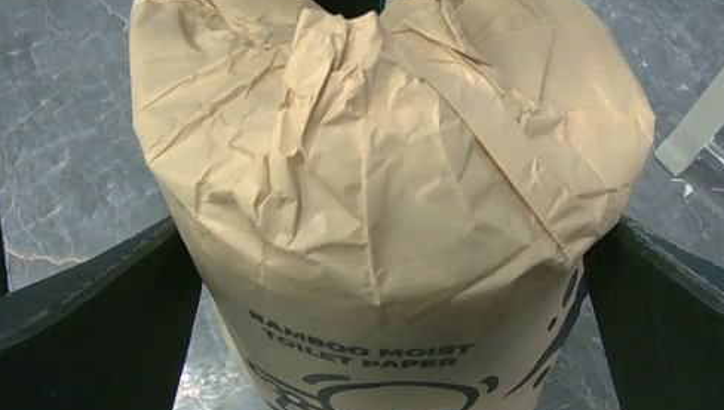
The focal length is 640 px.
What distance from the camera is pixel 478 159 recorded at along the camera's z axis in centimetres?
10.1

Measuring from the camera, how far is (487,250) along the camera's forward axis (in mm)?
101

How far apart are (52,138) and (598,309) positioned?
30.1 cm

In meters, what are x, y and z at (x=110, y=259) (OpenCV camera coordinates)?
(-0.043, 0.009, 0.113)

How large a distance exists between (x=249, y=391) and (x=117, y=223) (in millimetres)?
106

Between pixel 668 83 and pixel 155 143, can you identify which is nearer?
pixel 155 143

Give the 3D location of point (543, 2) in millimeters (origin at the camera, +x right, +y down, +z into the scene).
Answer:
(38, -42, 129)

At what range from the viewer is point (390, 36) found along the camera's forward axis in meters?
0.104

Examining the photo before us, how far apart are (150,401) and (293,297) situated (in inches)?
1.52

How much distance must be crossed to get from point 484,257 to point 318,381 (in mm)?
49

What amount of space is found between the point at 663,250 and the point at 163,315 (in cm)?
9.3

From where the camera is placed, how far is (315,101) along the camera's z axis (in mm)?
99

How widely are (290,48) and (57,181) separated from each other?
0.261 metres

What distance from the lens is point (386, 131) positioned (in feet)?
0.326

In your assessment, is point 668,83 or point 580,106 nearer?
point 580,106

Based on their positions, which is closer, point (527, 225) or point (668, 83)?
point (527, 225)

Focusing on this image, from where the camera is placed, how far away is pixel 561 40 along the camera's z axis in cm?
12.4

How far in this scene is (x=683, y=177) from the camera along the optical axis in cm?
33.2

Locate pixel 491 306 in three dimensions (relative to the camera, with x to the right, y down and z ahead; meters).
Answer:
(0.022, 0.017, 0.107)

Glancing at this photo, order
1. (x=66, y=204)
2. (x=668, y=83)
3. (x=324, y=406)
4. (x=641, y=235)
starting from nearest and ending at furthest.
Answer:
(x=641, y=235)
(x=324, y=406)
(x=66, y=204)
(x=668, y=83)

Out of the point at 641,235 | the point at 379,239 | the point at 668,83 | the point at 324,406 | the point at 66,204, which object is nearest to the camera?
the point at 379,239

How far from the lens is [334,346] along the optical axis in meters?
0.115

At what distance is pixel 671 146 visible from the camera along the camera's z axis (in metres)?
0.323
